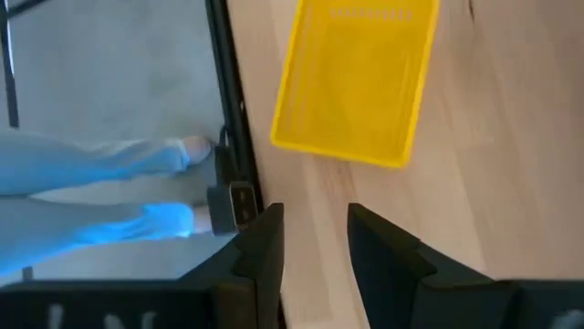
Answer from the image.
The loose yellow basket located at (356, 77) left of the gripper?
No.
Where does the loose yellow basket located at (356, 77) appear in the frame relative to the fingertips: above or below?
Above.
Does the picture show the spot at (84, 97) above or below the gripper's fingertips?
Above.
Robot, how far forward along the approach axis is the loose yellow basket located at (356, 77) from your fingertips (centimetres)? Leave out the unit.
20.3
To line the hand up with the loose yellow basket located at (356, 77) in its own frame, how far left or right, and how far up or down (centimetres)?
right: 5.3 / up: 3.4
